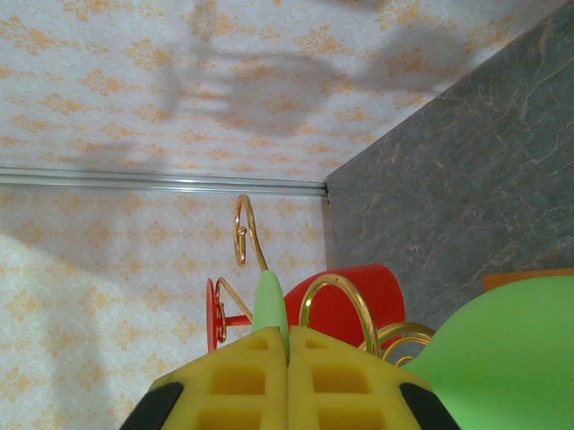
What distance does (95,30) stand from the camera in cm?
36.8

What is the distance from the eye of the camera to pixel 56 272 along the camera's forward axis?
2.339 ft

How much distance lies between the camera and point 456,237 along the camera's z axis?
19.25 inches

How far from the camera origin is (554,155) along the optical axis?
36.7cm

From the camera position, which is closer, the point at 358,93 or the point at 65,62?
the point at 65,62

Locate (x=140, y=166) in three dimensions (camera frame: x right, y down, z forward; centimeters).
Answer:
(-32.1, -9.8, 74.5)

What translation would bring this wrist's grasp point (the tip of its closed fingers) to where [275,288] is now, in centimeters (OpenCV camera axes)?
(-0.5, -1.2, 1.2)

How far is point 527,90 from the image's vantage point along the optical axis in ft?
1.297

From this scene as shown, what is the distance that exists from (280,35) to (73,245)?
62.4cm

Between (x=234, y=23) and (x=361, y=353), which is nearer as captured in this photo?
(x=361, y=353)

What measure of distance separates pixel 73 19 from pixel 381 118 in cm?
45.0

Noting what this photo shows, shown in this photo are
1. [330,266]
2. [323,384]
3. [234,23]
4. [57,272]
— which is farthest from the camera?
[330,266]

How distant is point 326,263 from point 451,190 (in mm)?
468

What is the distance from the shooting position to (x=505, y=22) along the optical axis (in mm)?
388

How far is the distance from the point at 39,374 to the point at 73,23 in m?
0.648

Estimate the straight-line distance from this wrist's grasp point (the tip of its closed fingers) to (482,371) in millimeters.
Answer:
67

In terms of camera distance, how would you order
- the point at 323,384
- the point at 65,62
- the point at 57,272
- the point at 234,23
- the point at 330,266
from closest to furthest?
the point at 323,384 → the point at 234,23 → the point at 65,62 → the point at 57,272 → the point at 330,266

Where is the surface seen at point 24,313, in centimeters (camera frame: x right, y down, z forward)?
(-52.1, 20.0, 68.0)

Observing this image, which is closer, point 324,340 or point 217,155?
point 324,340

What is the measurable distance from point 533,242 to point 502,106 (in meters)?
0.168

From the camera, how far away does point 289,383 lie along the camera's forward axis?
0.064 meters

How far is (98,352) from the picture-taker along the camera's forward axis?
706 mm

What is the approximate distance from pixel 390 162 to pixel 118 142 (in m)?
0.494

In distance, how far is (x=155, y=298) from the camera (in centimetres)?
76.4

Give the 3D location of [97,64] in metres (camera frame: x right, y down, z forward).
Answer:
(-0.234, -0.178, 0.421)

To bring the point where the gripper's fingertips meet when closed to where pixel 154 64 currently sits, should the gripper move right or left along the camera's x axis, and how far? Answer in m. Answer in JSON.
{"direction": "left", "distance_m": 0.168}

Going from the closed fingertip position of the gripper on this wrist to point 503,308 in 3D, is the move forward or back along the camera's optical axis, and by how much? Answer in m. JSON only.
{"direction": "forward", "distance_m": 0.032}
